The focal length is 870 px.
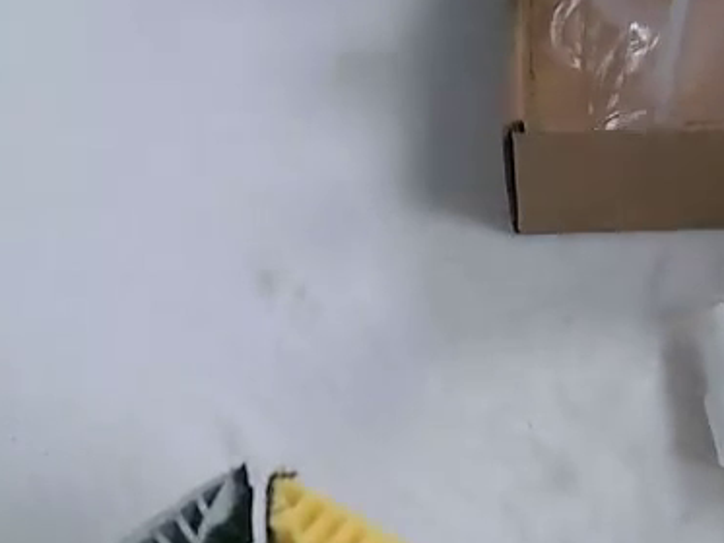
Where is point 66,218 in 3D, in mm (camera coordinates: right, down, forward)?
(-101, -18, 297)

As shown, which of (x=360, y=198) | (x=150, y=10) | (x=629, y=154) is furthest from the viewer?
(x=150, y=10)

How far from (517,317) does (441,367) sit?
0.026 metres

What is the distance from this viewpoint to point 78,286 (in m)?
0.283

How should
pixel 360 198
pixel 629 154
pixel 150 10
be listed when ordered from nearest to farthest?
pixel 629 154, pixel 360 198, pixel 150 10

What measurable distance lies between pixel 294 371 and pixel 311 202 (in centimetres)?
5.8

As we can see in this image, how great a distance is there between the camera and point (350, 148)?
0.948 ft

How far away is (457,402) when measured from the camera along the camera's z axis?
0.794 ft

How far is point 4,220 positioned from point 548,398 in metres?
0.193

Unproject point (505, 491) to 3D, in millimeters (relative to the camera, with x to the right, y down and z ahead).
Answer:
(38, 58, 229)

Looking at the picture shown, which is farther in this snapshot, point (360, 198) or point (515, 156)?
point (360, 198)

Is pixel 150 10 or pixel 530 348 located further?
pixel 150 10

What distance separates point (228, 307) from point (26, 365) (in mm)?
68

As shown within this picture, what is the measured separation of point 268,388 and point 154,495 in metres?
0.045

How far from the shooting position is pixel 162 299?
275 millimetres

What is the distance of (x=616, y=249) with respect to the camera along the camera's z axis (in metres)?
0.255

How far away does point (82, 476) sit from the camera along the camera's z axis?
0.824 ft

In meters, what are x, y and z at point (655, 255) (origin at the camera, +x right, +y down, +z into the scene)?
(0.082, -0.004, 0.252)

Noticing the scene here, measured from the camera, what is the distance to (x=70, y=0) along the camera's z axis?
1.139ft

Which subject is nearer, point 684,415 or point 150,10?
point 684,415

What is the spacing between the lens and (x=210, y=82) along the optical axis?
313 mm

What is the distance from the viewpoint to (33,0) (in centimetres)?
35.1

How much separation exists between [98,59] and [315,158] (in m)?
0.102
